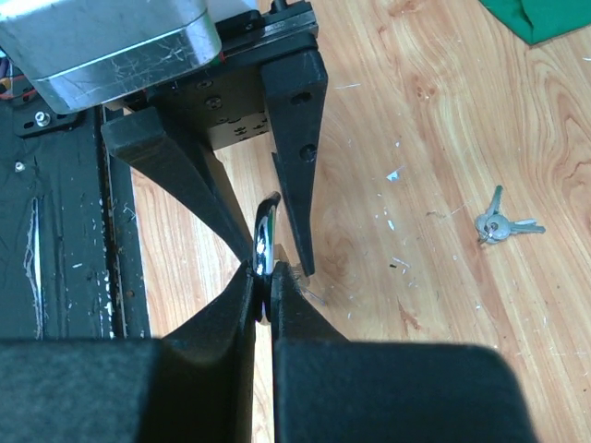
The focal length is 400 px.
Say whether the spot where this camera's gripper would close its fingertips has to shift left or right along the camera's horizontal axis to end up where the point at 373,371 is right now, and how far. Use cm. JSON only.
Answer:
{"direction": "right", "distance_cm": 1.6}

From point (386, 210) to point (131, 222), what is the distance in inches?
8.76

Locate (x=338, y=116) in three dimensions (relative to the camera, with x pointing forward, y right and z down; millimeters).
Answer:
(350, 38, -92)

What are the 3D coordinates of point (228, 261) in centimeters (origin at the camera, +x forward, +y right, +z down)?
(32.9, -5.6, 3.3)

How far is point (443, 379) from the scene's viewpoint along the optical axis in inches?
1.27

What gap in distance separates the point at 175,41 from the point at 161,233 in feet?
0.913

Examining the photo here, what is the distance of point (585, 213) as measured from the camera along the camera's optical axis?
0.306 m

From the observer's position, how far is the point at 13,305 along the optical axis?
337mm

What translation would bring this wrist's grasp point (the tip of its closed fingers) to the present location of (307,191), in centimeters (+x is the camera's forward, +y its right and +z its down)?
(3.3, 1.5, -3.2)

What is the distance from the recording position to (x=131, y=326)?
0.330 m

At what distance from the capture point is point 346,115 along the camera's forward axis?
0.349 meters

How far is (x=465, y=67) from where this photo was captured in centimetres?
34.7

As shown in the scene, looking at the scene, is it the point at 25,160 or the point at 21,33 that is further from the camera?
the point at 25,160

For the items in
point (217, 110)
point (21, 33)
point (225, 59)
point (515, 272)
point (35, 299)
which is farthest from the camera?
point (35, 299)

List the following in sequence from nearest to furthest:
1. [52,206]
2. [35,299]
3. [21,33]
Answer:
[21,33] < [35,299] < [52,206]

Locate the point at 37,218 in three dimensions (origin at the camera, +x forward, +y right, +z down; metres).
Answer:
(0.355, -0.236, -0.003)

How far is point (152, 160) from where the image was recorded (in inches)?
5.54

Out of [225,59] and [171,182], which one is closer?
[225,59]

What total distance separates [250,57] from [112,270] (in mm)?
277

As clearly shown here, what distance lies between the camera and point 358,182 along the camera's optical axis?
13.09 inches

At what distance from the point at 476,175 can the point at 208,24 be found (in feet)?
0.949

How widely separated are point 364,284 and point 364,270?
0.011 metres

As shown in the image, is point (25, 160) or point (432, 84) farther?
point (25, 160)

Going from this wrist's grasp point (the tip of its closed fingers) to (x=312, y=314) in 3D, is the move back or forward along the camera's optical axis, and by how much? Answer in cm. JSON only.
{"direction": "back", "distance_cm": 5.5}

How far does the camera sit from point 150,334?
12.73 inches

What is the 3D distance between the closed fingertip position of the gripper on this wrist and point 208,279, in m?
0.191
